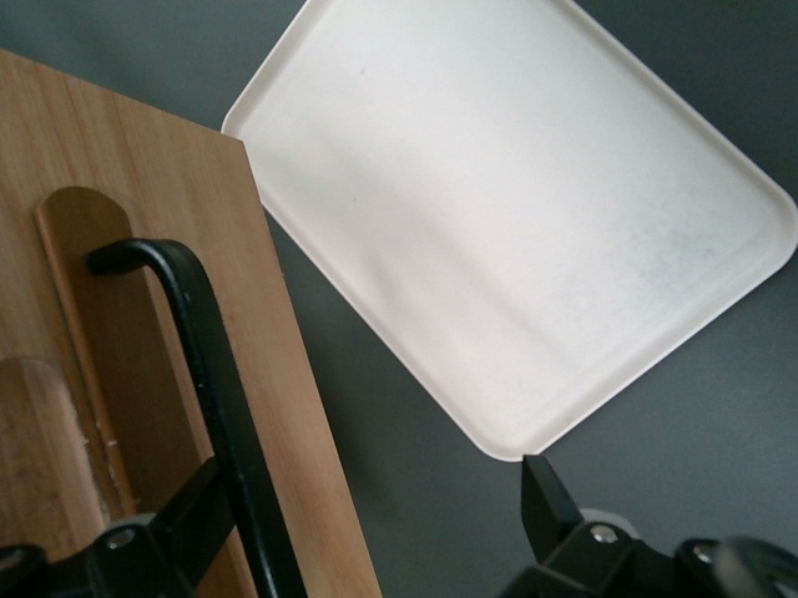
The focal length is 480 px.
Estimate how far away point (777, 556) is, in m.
0.088
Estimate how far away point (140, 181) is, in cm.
18.0
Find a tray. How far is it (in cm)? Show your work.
Position in the image: (525, 212)
Opposite edges: (352, 303), (632, 56)
Span in the image = sqrt((632 - 352)^2 + (303 - 56)^2) = 373 px
Real span: about 27.2 cm
Depth = focal length * real span / span in the image = 480 * 27.2 / 373 = 35.0 cm
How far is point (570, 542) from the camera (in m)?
0.093
